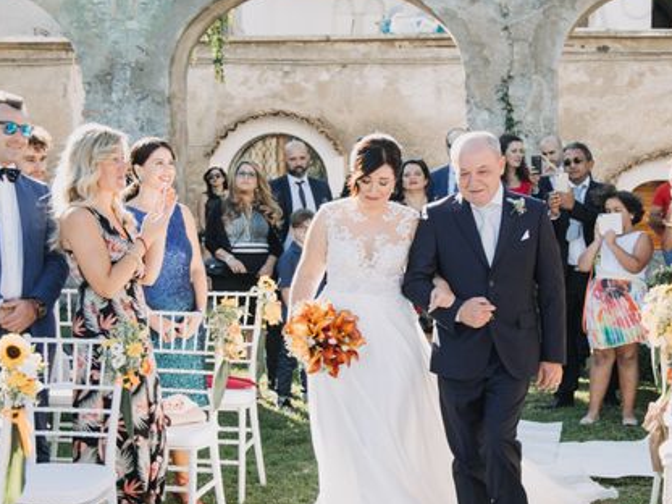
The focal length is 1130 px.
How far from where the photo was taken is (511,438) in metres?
5.26

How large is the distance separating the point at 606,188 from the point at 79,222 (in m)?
4.96

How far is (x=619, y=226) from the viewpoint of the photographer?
8.60 m

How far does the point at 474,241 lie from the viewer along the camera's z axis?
530 centimetres

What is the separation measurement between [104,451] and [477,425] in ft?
5.76

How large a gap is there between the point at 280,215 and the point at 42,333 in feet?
14.2

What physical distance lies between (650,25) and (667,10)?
0.54 meters

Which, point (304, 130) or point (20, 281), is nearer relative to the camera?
point (20, 281)

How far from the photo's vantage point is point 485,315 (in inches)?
201

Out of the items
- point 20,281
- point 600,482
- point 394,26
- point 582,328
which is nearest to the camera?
point 20,281

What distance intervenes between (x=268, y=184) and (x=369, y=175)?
17.4 feet

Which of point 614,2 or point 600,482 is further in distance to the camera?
point 614,2

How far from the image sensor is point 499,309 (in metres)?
5.23

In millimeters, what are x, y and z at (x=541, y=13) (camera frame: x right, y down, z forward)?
(2093, -2422, 11400)

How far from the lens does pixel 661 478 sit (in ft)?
22.3

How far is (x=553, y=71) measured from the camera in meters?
11.6

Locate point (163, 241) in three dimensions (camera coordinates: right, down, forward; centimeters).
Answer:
(-92, -6, 609)

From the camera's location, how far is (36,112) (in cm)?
1967

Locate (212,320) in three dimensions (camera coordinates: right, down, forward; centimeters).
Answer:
(-71, 39, 651)

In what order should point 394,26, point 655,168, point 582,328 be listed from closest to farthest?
point 582,328, point 655,168, point 394,26

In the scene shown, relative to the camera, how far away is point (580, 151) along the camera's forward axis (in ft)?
31.7

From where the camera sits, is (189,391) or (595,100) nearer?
(189,391)

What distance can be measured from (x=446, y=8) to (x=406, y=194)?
122 inches
